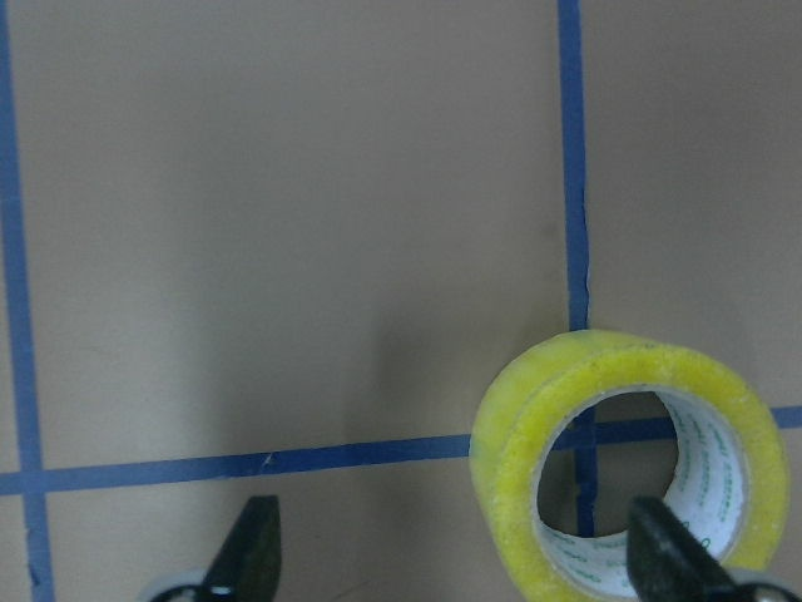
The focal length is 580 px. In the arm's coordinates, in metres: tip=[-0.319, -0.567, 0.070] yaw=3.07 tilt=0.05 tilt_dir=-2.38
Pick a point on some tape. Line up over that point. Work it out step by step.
Tape: at (728, 492)
Where the gripper would land: (428, 431)
Offset right in the picture ≈ 0.105 m
Offset up in the picture ≈ -0.016 m
Picture right, in the arm's axes = (cos(yaw), sin(yaw)) = (cos(3.07), sin(3.07)) = (-0.997, 0.072)
Picture up, in the arm's axes = (-sin(yaw), cos(yaw)) = (-0.072, -0.997)
Move = offset right * picture right + offset up * picture up = 0.105 * (-0.997, 0.072) + (-0.016) * (-0.072, -0.997) = (-0.104, 0.024) m
New position = tip + move = (-0.319, -0.567) + (-0.104, 0.024) = (-0.423, -0.543) m
Length of the move = sqrt((-0.104)^2 + 0.024^2) = 0.107 m
Lined up already (within 0.02 m)? 0.107 >= 0.02, so no
